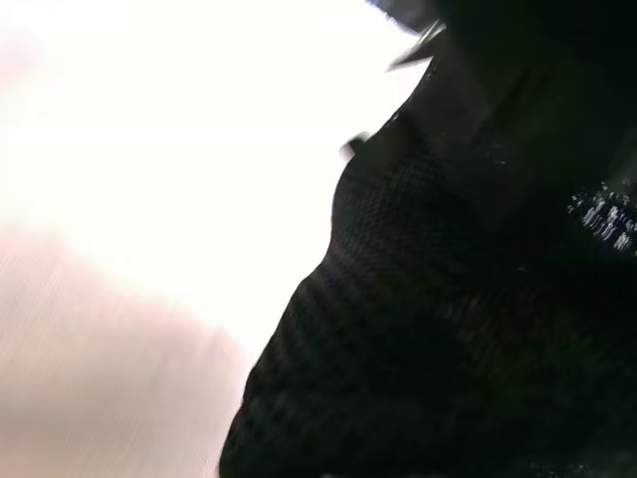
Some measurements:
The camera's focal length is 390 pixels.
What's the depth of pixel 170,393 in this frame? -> 11.1 cm
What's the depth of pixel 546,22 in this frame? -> 6.8 cm
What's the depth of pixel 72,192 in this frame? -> 11.0 cm
